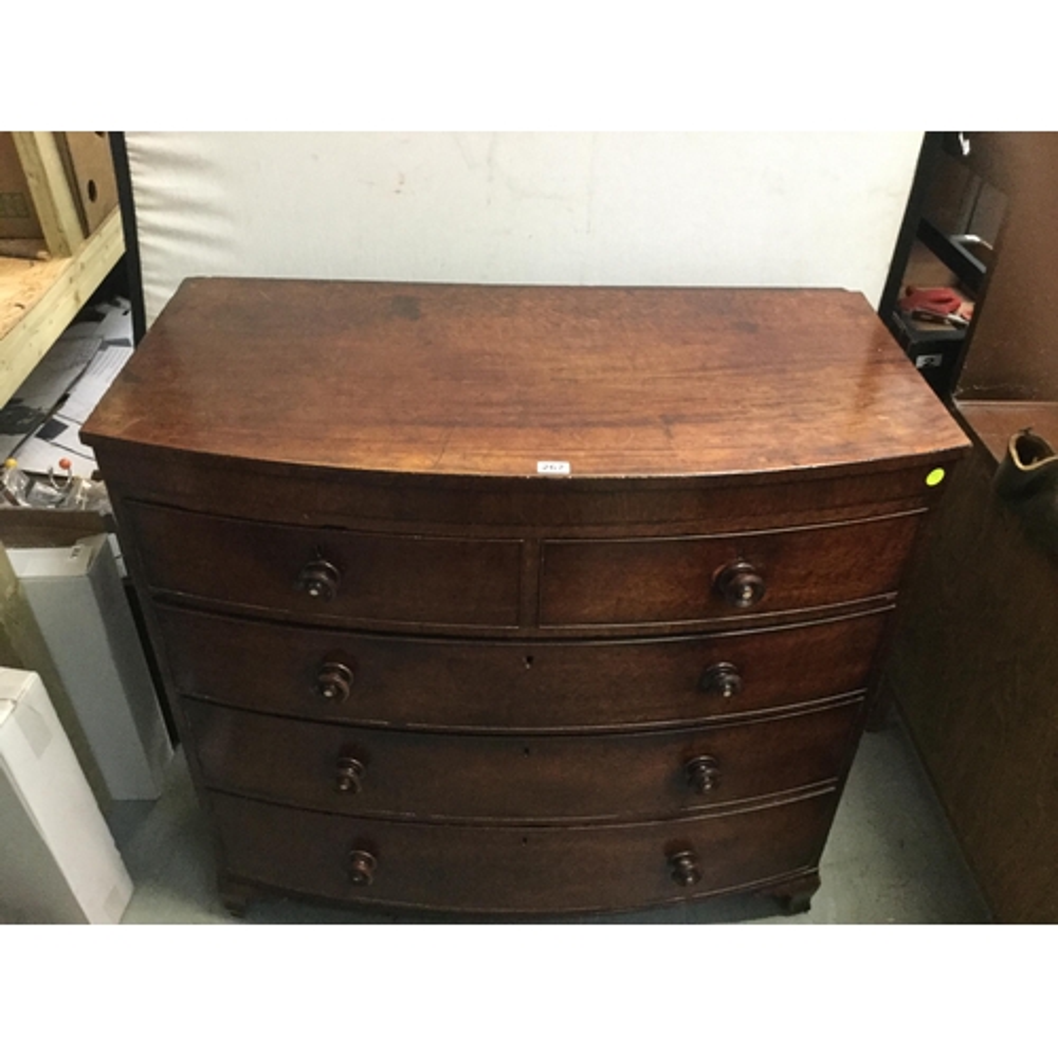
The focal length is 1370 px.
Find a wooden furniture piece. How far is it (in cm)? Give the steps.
Position in the image: (521, 578)
Opposite edges: (134, 572), (896, 585)
Size in pixels = √((896 - 134)² + (585 - 572)²) = 762 px
True size ≈ 97.3 cm
Distance = focal length × true size / size in pixels = 1370 × 97.3 / 762 = 174.9 cm
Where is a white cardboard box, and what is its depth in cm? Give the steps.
Position in the image: (100, 661)
Opposite edges: (58, 549), (151, 798)
Size in pixels = √((151 - 58)² + (798 - 549)²) = 266 px
True size ≈ 41.7 cm
Distance = focal length × true size / size in pixels = 1370 × 41.7 / 266 = 214.8 cm
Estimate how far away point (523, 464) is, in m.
1.592
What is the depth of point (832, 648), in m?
1.806
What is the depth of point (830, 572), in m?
1.719
